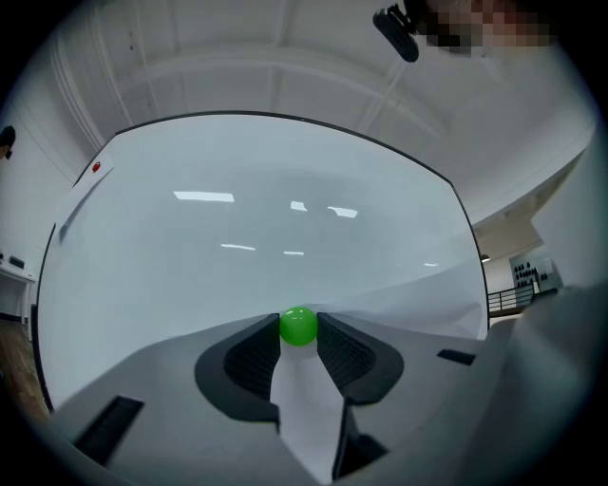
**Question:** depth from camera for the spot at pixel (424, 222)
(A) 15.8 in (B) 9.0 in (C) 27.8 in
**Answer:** (B) 9.0 in

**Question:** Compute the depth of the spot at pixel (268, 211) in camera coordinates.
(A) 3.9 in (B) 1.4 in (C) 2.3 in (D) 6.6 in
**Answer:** (D) 6.6 in

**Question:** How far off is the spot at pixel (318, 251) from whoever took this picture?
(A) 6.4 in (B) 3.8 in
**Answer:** (A) 6.4 in

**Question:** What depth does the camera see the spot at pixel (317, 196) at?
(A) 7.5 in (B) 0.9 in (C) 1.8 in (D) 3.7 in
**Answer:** (A) 7.5 in

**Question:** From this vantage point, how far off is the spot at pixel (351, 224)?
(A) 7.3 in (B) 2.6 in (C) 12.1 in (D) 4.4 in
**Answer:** (A) 7.3 in

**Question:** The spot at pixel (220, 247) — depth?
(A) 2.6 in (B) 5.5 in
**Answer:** (B) 5.5 in

